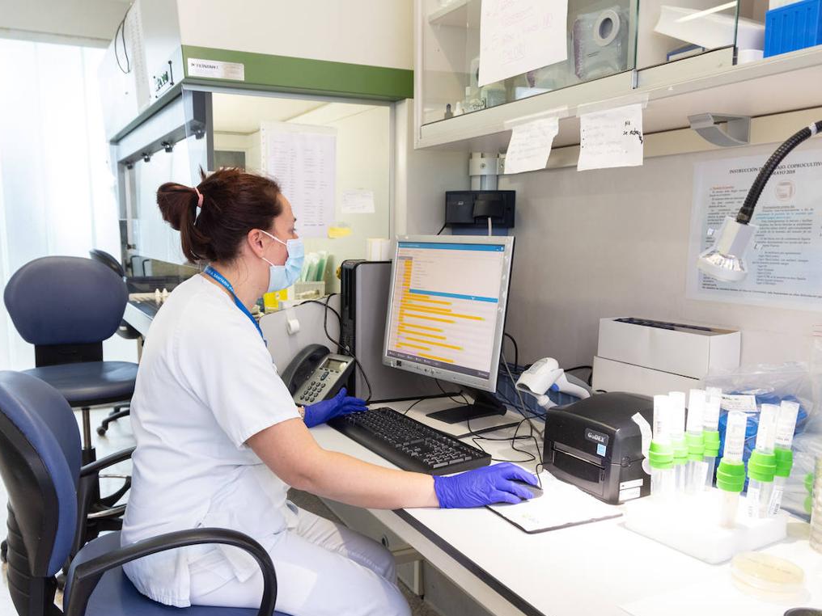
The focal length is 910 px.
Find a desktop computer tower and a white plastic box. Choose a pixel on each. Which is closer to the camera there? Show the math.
Desktop computer tower: at (371, 334), depth ≈ 233.0 cm
White plastic box: at (661, 354), depth ≈ 181.2 cm
Depths: 181.2 < 233.0
Answer: white plastic box
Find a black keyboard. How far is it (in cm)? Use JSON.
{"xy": [408, 442], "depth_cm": 190.5}
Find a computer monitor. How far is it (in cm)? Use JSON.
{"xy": [449, 307], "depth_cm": 210.2}
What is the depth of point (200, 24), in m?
2.267
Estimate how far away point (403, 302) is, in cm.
224.3
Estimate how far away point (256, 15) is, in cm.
231.9
